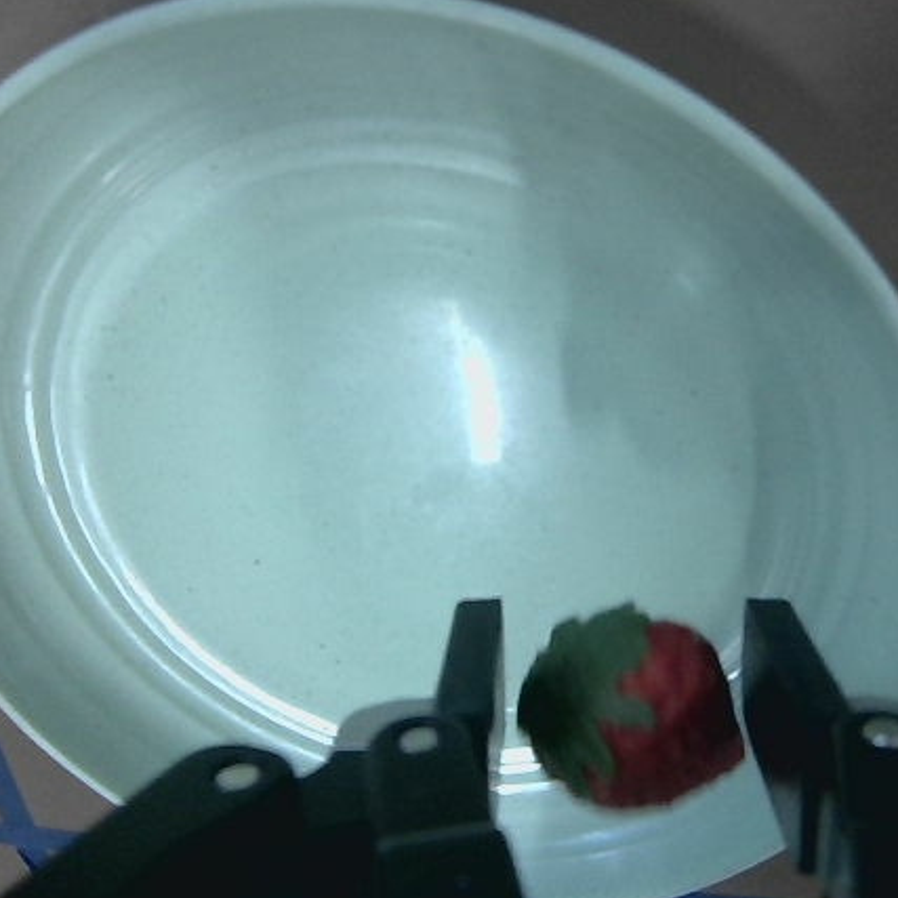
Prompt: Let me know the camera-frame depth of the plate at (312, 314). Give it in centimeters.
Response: 17.7 centimeters

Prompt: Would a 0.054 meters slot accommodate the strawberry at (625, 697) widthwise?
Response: yes

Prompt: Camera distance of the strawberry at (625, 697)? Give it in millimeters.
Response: 139 millimeters

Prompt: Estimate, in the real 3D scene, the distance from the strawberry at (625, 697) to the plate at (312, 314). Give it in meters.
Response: 0.087 meters

